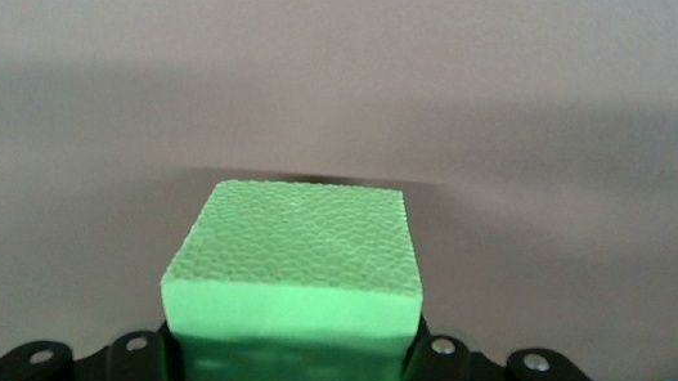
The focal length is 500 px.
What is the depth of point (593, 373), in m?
0.22
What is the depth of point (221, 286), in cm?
11.3
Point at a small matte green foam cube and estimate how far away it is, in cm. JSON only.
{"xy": [292, 287], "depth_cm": 11.3}
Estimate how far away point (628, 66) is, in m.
0.18
